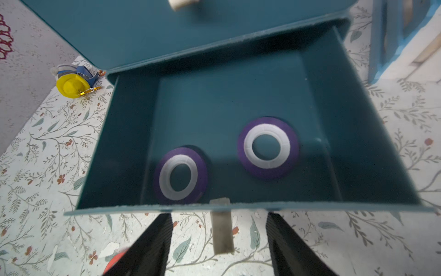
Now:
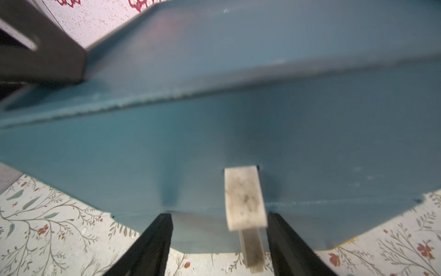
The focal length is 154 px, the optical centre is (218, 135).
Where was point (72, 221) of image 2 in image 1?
[90, 134]
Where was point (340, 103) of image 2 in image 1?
out of view
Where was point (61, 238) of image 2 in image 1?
[84, 146]
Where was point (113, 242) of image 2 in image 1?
hidden
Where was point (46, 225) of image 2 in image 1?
[70, 139]
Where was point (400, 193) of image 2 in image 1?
[326, 11]
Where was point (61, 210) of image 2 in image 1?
[79, 129]
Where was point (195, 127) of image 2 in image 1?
out of view
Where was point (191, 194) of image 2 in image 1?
[156, 28]
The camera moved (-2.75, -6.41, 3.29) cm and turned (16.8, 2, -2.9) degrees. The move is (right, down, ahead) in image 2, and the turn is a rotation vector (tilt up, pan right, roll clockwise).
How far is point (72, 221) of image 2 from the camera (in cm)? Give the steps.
Match in image 1: (90, 134)
Lens distortion: small, but non-square pixels can throw off triangulation
Depth: about 27.6 cm
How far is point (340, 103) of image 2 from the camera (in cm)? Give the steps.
Match in image 1: out of view, so can't triangulate
Depth: about 4.5 cm
